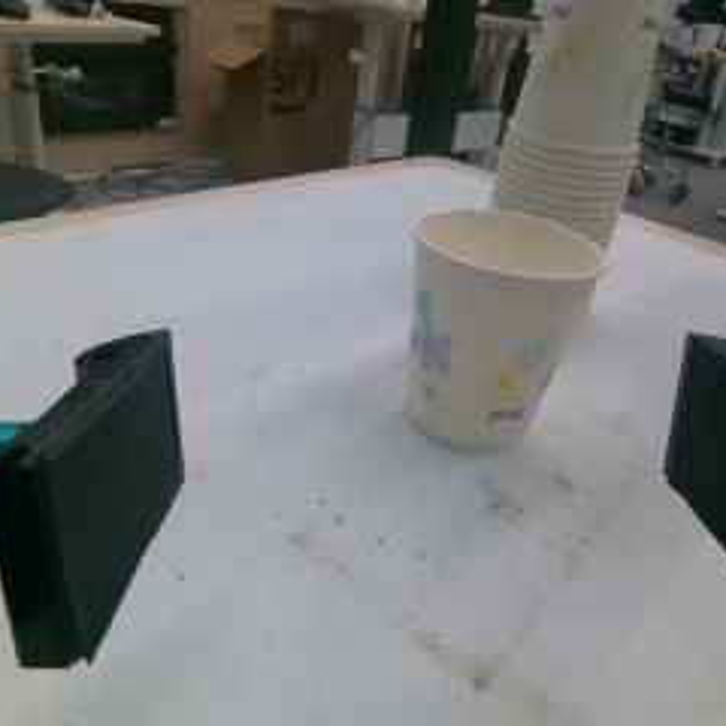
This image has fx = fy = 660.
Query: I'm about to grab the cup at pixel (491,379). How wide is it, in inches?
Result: roughly 2.3 inches
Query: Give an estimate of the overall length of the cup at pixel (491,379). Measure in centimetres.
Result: roughly 9.9 centimetres
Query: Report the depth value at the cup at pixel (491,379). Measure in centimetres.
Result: roughly 24.2 centimetres
